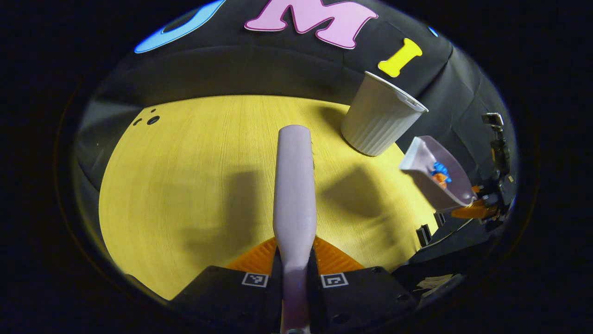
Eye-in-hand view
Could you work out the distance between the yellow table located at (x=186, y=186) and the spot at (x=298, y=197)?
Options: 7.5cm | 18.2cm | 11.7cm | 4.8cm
18.2cm
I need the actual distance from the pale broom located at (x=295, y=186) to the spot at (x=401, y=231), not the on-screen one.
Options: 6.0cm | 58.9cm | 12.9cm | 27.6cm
27.6cm
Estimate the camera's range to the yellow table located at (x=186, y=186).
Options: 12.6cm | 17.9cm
17.9cm
